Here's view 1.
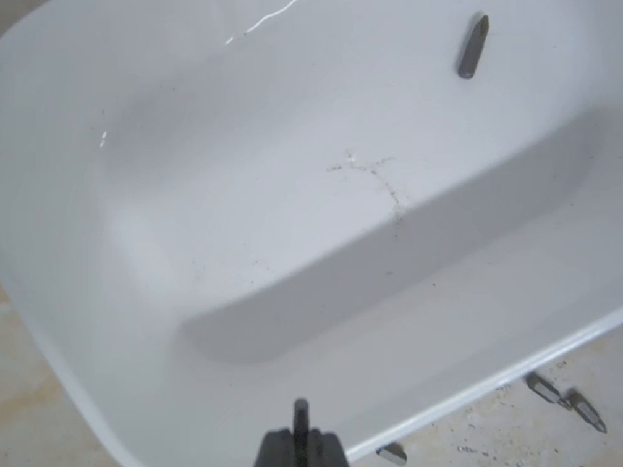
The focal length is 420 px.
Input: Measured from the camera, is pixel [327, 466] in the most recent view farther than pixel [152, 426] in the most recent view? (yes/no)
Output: no
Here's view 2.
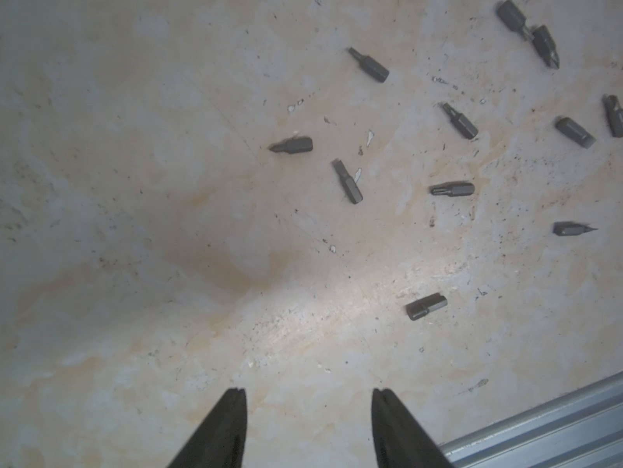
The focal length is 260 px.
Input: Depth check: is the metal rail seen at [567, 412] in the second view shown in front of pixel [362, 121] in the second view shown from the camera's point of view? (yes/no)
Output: no
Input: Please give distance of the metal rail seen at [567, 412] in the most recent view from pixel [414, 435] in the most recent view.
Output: It comes to 8.5 in.
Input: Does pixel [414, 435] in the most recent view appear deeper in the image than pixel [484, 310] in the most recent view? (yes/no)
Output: no
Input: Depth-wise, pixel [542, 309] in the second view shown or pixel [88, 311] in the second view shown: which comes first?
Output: Pixel [88, 311] in the second view shown is the nearer one.
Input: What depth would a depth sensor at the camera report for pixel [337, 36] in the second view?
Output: Close to 5.7 in.
